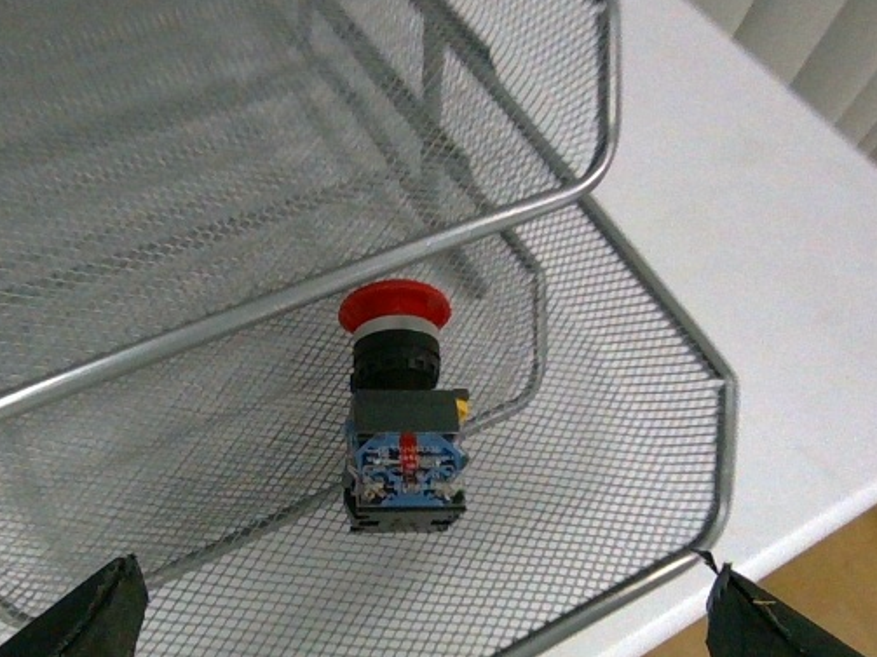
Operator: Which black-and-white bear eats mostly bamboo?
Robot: The giant panda
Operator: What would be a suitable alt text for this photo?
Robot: A red push-button switch sits on a silver wire mesh tray on a white surface.
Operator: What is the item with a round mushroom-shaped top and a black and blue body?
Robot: A red push-button switch
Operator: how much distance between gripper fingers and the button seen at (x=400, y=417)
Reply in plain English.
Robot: Straight-line range from the fingertips to the button seen at (x=400, y=417): 11.8 cm.
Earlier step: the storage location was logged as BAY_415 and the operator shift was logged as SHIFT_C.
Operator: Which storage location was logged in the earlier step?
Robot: The storage location logged was BAY_415.
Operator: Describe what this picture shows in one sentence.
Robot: A gripper's dark fingertips reach in at the bottom of a view of a tiered metal mesh rack holding a switch with a red cap.
